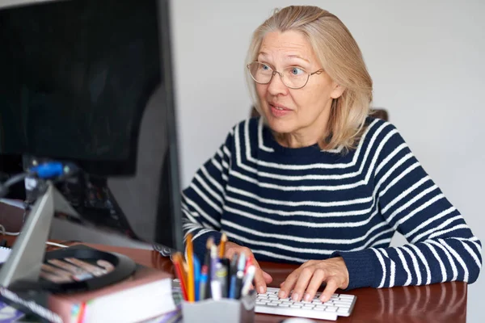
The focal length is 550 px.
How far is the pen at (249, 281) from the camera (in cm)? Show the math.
Edges: (251, 264), (245, 296)
Real span across the view: about 4.3 cm
Span in pixels = sqrt((251 - 245)^2 + (296 - 264)^2) = 33 px
Distance from the camera = focal length * real span / span in pixels = 550 * 4.3 / 33 = 71.7 cm
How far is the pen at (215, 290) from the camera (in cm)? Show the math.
Edges: (215, 280), (216, 300)
Real span across the view: about 2.8 cm
Span in pixels = sqrt((216 - 215)^2 + (300 - 280)^2) = 20 px
Distance from the camera = focal length * real span / span in pixels = 550 * 2.8 / 20 = 77.0 cm
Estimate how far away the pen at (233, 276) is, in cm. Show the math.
Edges: (234, 254), (231, 298)
Real span across the view: about 6.2 cm
Span in pixels = sqrt((234 - 231)^2 + (298 - 254)^2) = 44 px
Distance from the camera = focal length * real span / span in pixels = 550 * 6.2 / 44 = 77.5 cm
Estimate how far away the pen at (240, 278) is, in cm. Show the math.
Edges: (243, 253), (235, 299)
Real span across the view: about 6.4 cm
Span in pixels = sqrt((243 - 235)^2 + (299 - 253)^2) = 47 px
Distance from the camera = focal length * real span / span in pixels = 550 * 6.4 / 47 = 74.9 cm
